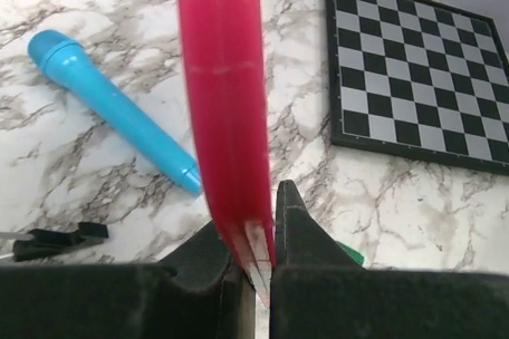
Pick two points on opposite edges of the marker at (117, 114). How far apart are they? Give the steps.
Real size: about 23.2 cm
Opposite edges: (37, 34), (197, 194)
Apparent size = sqrt((197 - 37)^2 + (194 - 34)^2) = 226 px
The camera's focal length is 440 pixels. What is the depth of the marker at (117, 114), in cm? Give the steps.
Depth = focal length * real size / apparent size = 440 * 23.2 / 226 = 45.2 cm
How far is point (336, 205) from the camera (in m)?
0.494
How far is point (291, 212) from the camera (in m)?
0.112
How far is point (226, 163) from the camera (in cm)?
6.2
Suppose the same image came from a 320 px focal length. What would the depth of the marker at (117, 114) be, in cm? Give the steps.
Depth = focal length * real size / apparent size = 320 * 23.2 / 226 = 32.8 cm
